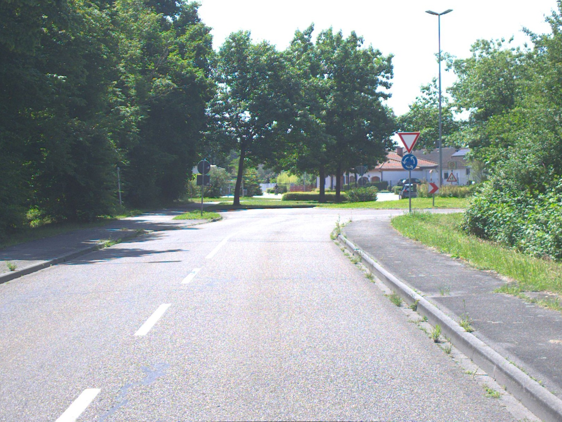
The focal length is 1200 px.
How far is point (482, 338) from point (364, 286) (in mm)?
6597

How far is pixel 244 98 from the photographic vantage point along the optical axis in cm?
7005

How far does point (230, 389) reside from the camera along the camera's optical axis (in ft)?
28.5

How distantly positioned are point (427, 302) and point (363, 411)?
6457 millimetres

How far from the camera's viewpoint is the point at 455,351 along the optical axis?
35.2ft

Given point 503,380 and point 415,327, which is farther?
point 415,327

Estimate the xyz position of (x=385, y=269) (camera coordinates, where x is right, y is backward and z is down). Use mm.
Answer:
(1733, -19922, 957)

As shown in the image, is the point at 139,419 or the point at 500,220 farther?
the point at 500,220

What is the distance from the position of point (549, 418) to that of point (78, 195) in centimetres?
4148

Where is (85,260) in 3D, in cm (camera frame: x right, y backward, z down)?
(-391, -2414, 97)

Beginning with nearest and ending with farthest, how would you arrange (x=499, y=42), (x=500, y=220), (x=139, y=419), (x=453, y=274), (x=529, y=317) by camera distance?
(x=139, y=419), (x=529, y=317), (x=453, y=274), (x=500, y=220), (x=499, y=42)

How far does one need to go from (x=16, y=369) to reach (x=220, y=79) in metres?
58.0

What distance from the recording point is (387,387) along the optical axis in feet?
29.8

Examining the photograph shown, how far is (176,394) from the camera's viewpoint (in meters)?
8.66

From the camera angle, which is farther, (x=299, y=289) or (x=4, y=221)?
(x=4, y=221)

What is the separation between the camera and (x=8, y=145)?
3232 cm

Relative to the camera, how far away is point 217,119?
230 feet

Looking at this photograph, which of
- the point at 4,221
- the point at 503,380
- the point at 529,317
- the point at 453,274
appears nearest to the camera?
the point at 503,380

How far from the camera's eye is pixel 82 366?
9.92 meters

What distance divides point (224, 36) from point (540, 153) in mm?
41920

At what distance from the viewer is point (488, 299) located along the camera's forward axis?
14161 mm

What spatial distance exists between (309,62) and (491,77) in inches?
555

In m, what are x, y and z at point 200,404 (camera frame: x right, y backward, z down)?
(-0.55, -8.16, 1.30)
